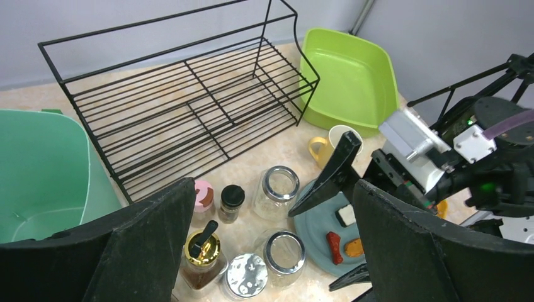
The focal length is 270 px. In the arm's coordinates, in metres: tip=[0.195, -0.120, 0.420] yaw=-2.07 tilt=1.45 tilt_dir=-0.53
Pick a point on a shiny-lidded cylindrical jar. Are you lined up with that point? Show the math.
Shiny-lidded cylindrical jar: at (279, 245)
Where the gripper would land, going straight down: (231, 270)
Offset right in the picture ~ 0.078 m
Offset up in the picture ~ 0.048 m
Picture right, in the arm's axes = (cos(yaw), sin(yaw)) = (cos(-2.07), sin(-2.07)) = (-0.479, -0.878)
Picture up, in the arm's axes = (-sin(yaw), cos(yaw)) = (0.878, -0.479)
Move = offset right * picture right + offset up * picture up = 0.078 * (-0.479, -0.878) + 0.048 * (0.878, -0.479) = (0.005, -0.091) m
Target = tip + move = (0.195, -0.120) + (0.005, -0.091) = (0.200, -0.211) m
Distance to move = sqrt(0.005**2 + (-0.091)**2) = 0.091 m
Lined up (within 0.02 m)? 0.091 >= 0.02, so no
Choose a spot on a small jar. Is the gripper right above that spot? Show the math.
Small jar: at (279, 185)
Where the gripper would land, going straight down: (231, 270)
Offset right in the picture ~ 0.080 m
Offset up in the picture ~ 0.156 m
Picture right, in the arm's axes = (cos(yaw), sin(yaw)) = (cos(-2.07), sin(-2.07)) = (-0.479, -0.878)
Picture up, in the arm's axes = (-sin(yaw), cos(yaw)) = (0.878, -0.479)
Move = offset right * picture right + offset up * picture up = 0.080 * (-0.479, -0.878) + 0.156 * (0.878, -0.479) = (0.099, -0.145) m
Target = tip + move = (0.195, -0.120) + (0.099, -0.145) = (0.294, -0.265) m
Distance to move = sqrt(0.099**2 + (-0.145)**2) = 0.176 m
Lined up (within 0.02 m)? 0.176 >= 0.02, so no
